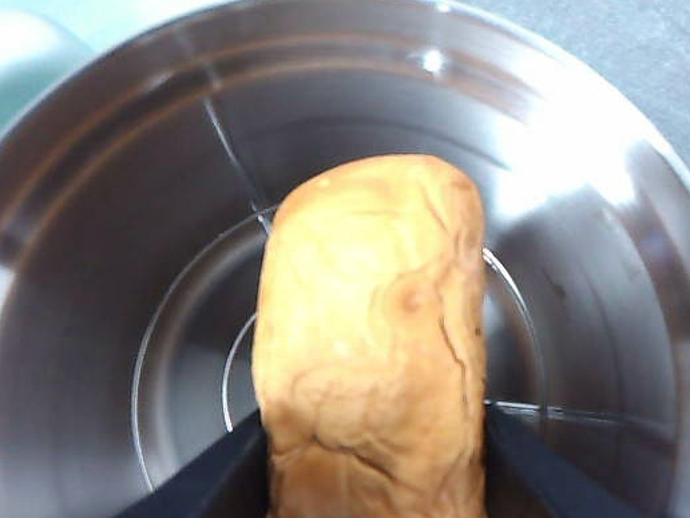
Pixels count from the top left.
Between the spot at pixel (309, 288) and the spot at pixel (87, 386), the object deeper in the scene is the spot at pixel (87, 386).
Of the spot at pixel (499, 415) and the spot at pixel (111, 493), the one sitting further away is the spot at pixel (111, 493).
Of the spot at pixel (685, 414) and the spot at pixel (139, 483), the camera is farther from the spot at pixel (139, 483).
